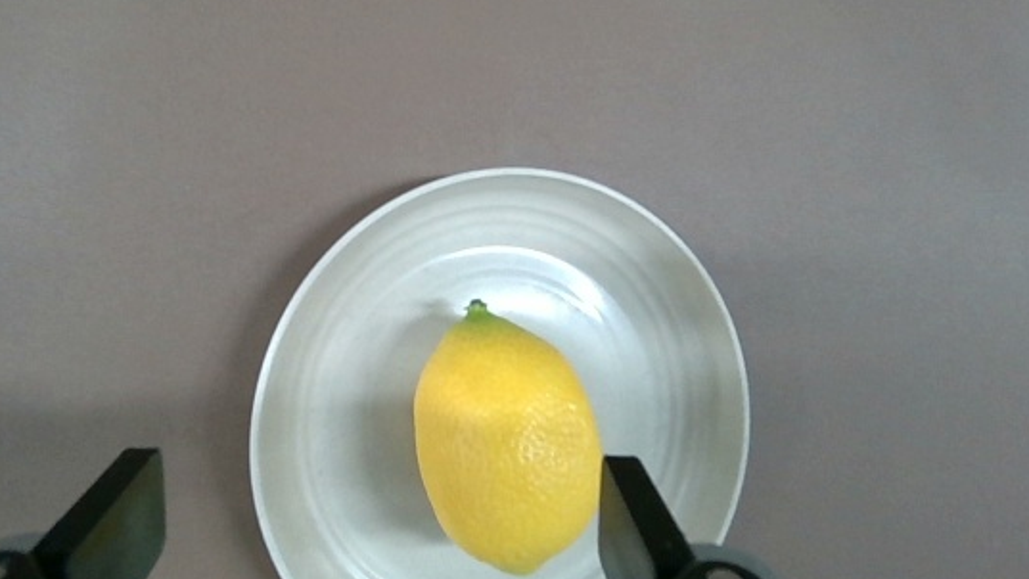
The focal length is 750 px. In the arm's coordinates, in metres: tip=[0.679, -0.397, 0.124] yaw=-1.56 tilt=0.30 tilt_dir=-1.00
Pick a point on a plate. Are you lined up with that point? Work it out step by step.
Plate: at (326, 413)
Spot straight below the gripper: (324, 401)
Offset right in the picture: about 0.000 m
Offset up in the picture: about -0.005 m
Picture right, in the arm's axes = (cos(yaw), sin(yaw)) = (cos(-1.56), sin(-1.56)) = (0.011, -1.000)
Picture up, in the arm's axes = (-sin(yaw), cos(yaw)) = (1.000, 0.011)
Move = offset right * picture right + offset up * picture up = 0.000 * (0.011, -1.000) + (-0.005) * (1.000, 0.011) = (-0.005, 0.000) m
Goal = tip + move = (0.679, -0.397) + (-0.005, 0.000) = (0.674, -0.397) m
Length of the move = sqrt((-0.005)^2 + 0.000^2) = 0.005 m
Lined up (within 0.02 m)? 0.005 < 0.02, so yes
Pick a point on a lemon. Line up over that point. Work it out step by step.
Lemon: at (508, 443)
Spot straight below the gripper: (324, 401)
Offset right in the picture: about 0.053 m
Offset up in the picture: about -0.009 m
Picture right, in the arm's axes = (cos(yaw), sin(yaw)) = (cos(-1.56), sin(-1.56)) = (0.011, -1.000)
Picture up, in the arm's axes = (-sin(yaw), cos(yaw)) = (1.000, 0.011)
Move = offset right * picture right + offset up * picture up = 0.053 * (0.011, -1.000) + (-0.009) * (1.000, 0.011) = (-0.008, -0.053) m
Goal = tip + move = (0.679, -0.397) + (-0.008, -0.053) = (0.671, -0.450) m
Length of the move = sqrt((-0.008)^2 + (-0.053)^2) = 0.054 m
Lined up to begin with (within 0.02 m)? 0.054 >= 0.02, so no
